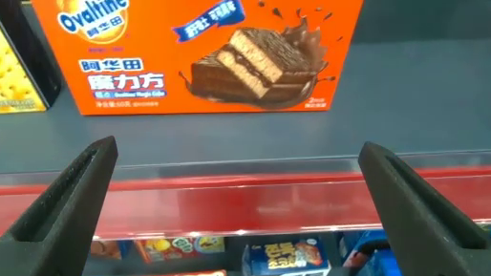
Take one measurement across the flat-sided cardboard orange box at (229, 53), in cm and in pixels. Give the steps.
Physical size ≈ 17.6 cm
Edges: (54, 53), (346, 53)
Size in pixels = 346 - 54 = 292 px
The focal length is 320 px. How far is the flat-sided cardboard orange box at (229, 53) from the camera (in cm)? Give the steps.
Distance from the camera = focal length · physical size / size in pixels = 320 · 17.6 / 292 = 19.3 cm
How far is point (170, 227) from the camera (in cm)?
19.5
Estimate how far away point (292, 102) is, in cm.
21.6
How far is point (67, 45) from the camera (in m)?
0.184
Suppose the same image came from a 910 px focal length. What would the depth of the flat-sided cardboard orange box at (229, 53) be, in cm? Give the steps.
Distance from the camera = focal length · physical size / size in pixels = 910 · 17.6 / 292 = 54.8 cm
